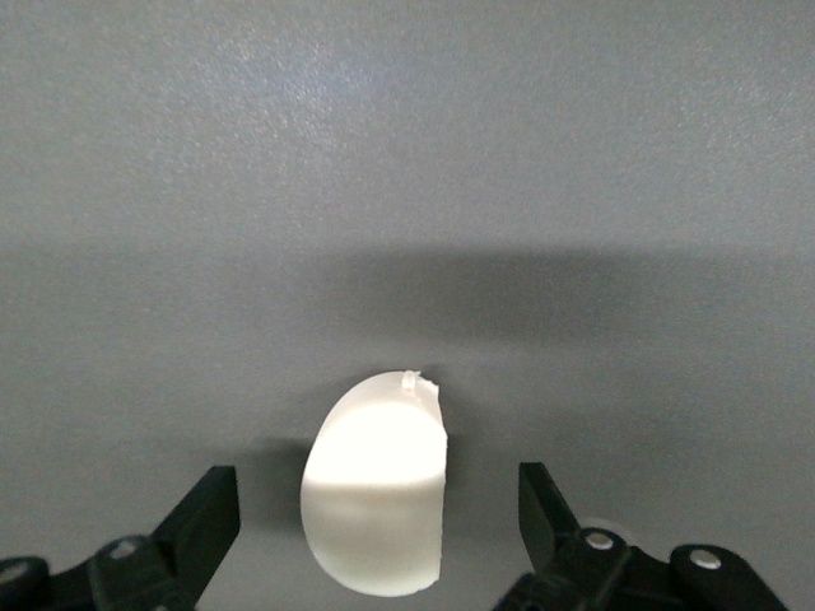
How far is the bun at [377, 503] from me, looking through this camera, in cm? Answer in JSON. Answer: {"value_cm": 13.7}
